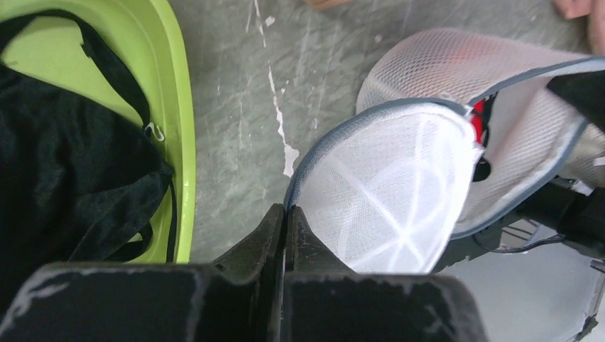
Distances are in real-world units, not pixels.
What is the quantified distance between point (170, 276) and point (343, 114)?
304 millimetres

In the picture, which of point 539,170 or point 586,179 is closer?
point 539,170

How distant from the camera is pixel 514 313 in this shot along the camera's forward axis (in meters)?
0.603

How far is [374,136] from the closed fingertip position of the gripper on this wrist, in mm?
57

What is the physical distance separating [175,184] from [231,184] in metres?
0.077

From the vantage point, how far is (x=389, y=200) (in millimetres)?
175

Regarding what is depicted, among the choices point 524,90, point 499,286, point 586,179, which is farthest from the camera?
point 499,286

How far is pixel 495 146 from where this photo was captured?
30.2cm

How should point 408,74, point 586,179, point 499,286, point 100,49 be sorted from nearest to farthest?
point 100,49 < point 408,74 < point 586,179 < point 499,286

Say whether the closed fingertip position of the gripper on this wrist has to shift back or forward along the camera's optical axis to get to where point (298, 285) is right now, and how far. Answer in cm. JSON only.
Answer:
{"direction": "back", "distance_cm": 11.5}

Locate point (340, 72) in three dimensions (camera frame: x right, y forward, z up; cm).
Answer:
(3.9, 30.6, 10.0)

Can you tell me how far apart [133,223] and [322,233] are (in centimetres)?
14.7

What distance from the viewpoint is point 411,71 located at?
25.5 centimetres

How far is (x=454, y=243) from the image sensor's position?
1.485 ft

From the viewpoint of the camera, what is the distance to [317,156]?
147 mm

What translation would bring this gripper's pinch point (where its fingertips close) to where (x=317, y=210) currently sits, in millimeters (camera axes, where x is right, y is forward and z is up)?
(14, 5, -1)

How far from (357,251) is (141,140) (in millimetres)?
179

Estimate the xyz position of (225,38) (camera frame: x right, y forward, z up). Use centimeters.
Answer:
(-6.5, 25.9, 11.4)

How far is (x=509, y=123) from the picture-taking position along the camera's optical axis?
294mm

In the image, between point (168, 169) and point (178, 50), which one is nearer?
point (178, 50)

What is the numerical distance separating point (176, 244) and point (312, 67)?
198 mm

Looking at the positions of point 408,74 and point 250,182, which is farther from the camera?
point 250,182

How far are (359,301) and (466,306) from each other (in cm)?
1.1

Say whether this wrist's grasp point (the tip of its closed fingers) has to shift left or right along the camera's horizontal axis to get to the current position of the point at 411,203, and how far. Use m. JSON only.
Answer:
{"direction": "right", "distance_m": 0.072}

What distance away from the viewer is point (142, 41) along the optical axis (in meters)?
0.228

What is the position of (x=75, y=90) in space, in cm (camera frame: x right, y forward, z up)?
(-17.0, 22.8, 6.2)

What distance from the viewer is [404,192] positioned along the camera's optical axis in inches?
7.04
